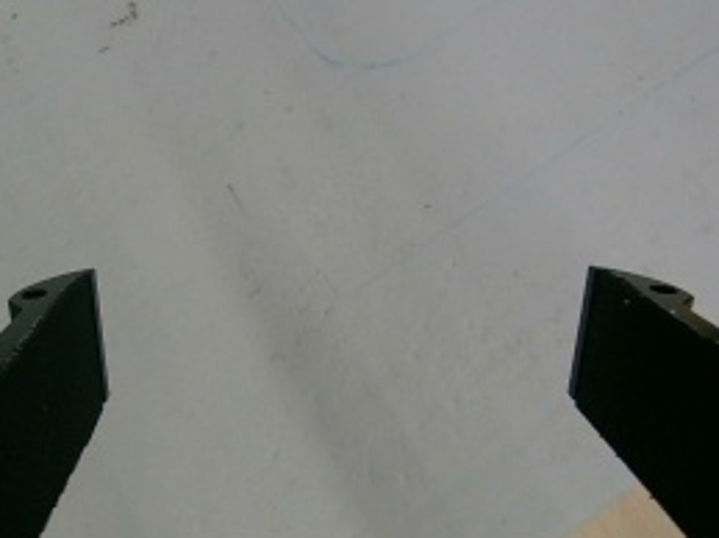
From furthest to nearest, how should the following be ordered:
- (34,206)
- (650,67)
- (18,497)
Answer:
(650,67), (34,206), (18,497)

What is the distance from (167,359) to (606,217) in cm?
19.1

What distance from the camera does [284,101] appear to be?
0.258 m

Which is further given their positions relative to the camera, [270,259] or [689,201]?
[689,201]

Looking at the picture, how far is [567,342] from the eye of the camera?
0.257 meters

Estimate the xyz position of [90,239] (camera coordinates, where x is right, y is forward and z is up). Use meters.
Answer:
(-0.111, 0.236, 0.012)

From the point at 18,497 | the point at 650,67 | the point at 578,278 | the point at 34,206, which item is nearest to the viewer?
the point at 18,497

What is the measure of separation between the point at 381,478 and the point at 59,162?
18.4 centimetres

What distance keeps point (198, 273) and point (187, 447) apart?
0.069 m

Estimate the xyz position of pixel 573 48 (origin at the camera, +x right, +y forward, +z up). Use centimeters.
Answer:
(9.3, 28.0, 9.7)

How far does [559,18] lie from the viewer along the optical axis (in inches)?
11.11

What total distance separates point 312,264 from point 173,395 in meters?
0.076

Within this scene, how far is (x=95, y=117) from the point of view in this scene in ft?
0.804

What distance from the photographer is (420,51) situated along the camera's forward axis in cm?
27.0

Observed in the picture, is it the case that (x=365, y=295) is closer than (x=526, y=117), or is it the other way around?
(x=365, y=295)

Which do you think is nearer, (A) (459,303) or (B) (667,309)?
(B) (667,309)

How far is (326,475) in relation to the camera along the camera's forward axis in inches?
9.21

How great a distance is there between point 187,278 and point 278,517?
10.0 cm

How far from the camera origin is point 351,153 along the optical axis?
258mm

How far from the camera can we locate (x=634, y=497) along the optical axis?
25.0 cm

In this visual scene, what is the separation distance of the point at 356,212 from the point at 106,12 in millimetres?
143

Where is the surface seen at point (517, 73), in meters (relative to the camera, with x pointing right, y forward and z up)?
(0.068, 0.275, 0.086)

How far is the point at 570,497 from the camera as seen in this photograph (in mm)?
246
